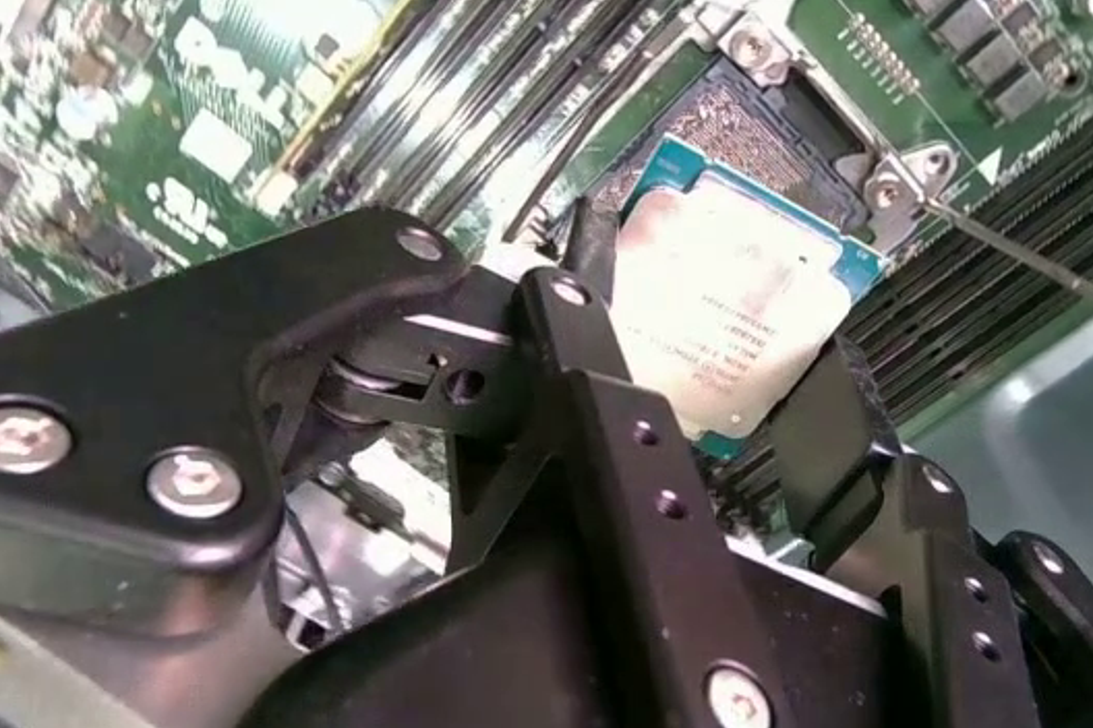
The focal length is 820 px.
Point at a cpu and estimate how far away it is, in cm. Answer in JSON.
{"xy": [733, 305], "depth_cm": 15.0}
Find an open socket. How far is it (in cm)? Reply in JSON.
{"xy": [793, 112], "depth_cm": 18.4}
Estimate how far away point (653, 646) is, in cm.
6.5
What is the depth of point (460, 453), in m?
0.114
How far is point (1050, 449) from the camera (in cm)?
20.1
